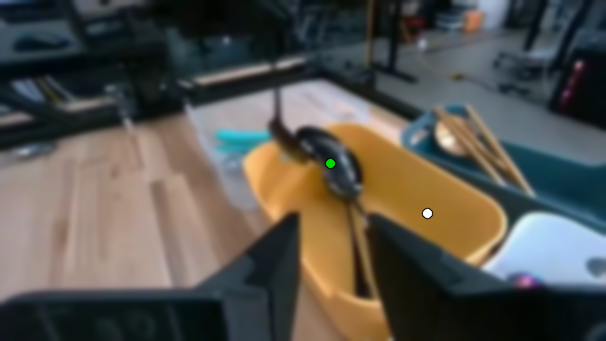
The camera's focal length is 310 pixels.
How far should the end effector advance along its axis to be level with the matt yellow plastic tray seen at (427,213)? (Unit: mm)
155
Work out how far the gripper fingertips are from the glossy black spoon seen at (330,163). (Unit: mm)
206
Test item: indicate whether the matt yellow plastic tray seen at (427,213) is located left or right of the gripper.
right
